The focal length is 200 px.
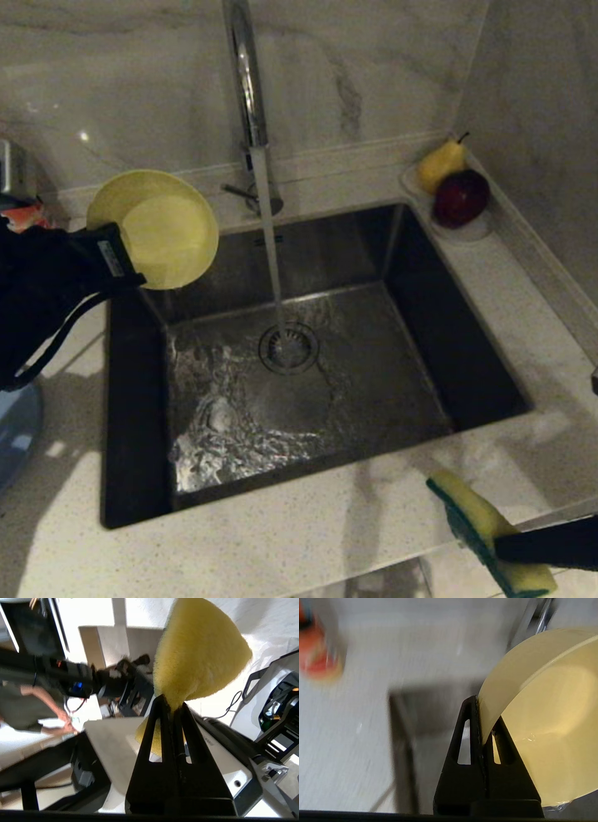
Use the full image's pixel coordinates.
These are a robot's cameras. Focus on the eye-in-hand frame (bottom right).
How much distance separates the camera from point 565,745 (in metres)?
0.158

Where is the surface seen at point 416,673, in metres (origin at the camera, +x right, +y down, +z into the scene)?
(-0.058, -0.067, 0.378)

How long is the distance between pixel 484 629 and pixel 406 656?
16.7cm

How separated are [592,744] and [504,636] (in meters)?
0.337

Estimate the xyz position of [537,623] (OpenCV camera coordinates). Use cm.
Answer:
(15.2, -14.9, 34.2)

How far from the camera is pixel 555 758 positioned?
6.10 inches

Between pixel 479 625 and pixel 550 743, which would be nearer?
pixel 550 743

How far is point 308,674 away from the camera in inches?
13.53

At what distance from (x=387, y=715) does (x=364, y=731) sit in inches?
1.65

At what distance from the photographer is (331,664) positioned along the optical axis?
1.120 feet

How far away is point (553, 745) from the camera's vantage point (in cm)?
16.1

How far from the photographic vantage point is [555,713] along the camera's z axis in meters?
0.163

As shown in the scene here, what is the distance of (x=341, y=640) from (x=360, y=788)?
26.9 centimetres

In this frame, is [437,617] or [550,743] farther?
[437,617]

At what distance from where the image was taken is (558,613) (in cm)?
43.0

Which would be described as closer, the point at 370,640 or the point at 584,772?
the point at 584,772

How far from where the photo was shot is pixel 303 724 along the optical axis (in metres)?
0.312
